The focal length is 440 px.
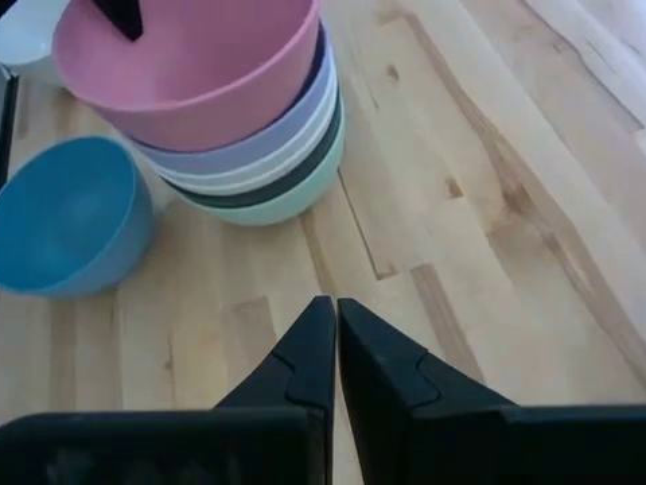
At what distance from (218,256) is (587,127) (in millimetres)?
318

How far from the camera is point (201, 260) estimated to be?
379 millimetres

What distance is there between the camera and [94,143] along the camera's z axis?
0.379m

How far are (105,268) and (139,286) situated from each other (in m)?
0.054

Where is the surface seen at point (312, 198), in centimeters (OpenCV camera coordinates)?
(-0.8, -3.3, 33.1)

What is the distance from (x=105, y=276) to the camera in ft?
1.106

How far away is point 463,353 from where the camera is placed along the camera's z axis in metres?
0.300

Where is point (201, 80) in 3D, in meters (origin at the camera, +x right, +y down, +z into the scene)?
(-0.091, -0.121, 0.323)

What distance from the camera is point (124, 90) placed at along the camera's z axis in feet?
0.921

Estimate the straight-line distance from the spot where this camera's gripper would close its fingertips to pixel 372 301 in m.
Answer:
0.224

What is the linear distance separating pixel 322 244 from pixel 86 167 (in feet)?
0.771

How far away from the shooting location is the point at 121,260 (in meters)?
0.341

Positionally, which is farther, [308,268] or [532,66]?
[532,66]

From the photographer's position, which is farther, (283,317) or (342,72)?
(342,72)

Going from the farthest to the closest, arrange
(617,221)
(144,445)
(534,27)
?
1. (534,27)
2. (617,221)
3. (144,445)

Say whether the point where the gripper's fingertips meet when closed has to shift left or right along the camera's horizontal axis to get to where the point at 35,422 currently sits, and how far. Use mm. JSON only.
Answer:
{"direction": "left", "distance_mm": 28}

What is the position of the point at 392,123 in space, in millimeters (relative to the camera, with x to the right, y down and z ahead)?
(62, -108, 399)

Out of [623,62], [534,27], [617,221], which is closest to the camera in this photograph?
[617,221]

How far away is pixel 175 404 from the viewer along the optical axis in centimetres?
32.7

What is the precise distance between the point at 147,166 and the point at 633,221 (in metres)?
0.423

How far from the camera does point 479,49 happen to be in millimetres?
413

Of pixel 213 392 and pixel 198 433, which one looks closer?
pixel 198 433

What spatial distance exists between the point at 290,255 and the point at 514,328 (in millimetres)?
175

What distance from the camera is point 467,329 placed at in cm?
30.6

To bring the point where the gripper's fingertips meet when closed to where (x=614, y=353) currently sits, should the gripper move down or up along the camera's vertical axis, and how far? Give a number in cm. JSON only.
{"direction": "down", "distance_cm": 5.1}

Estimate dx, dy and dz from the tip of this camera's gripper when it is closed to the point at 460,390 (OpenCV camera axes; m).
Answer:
(0.014, 0.003, -0.045)

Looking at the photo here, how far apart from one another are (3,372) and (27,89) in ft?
1.244
